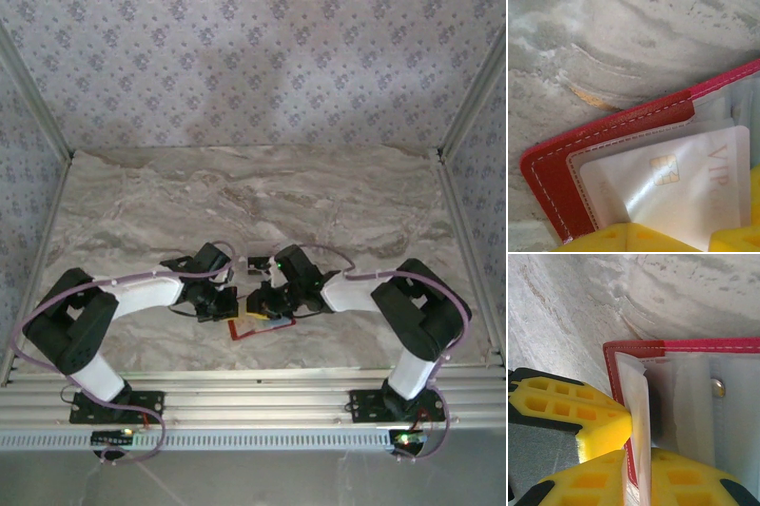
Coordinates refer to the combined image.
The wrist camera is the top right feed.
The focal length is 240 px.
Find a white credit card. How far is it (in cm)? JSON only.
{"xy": [680, 183], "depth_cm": 8.4}
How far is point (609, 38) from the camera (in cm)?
6.8
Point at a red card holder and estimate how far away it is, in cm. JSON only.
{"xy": [555, 177], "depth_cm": 7.4}
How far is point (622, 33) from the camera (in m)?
0.07
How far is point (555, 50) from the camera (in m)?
0.06
